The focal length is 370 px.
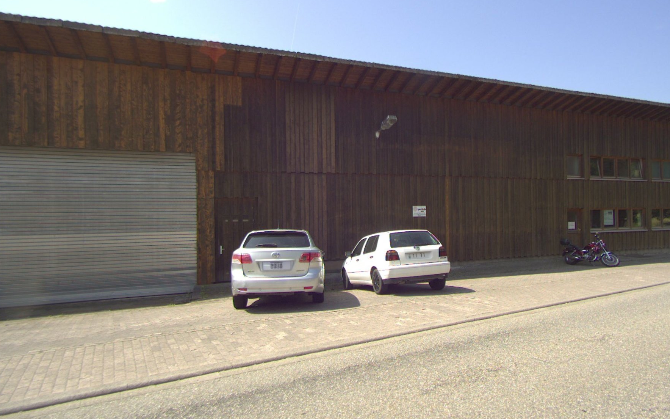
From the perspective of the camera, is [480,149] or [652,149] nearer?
[480,149]

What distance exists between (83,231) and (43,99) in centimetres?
365

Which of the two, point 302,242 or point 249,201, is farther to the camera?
point 249,201

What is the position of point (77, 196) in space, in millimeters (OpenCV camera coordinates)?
(-7495, -350, 10899)

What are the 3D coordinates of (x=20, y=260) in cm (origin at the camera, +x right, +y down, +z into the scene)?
(-873, 136, 1039)

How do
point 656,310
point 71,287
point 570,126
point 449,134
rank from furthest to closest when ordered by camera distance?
point 570,126 → point 449,134 → point 71,287 → point 656,310

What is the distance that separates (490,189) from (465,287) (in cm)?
844

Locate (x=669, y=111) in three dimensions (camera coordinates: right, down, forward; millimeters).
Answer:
(16831, -4714, 18699)

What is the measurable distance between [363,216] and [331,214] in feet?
4.12

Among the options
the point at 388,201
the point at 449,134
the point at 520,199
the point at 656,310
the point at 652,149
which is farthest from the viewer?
the point at 652,149

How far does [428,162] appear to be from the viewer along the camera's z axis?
47.8ft

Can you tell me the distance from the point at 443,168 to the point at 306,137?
5.66 metres

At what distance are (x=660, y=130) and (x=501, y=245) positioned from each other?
11.9 meters

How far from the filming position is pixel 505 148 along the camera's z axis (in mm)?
15895

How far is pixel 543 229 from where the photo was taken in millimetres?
16609

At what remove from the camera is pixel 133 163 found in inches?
449

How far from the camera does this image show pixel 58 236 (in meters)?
10.7

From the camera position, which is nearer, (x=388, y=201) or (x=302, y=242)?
(x=302, y=242)

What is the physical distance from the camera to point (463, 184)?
15.1 meters

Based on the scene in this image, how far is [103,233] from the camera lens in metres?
11.1

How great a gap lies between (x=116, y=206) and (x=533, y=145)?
53.8 ft

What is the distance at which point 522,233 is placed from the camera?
1617 cm

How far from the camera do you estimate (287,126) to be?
12641mm
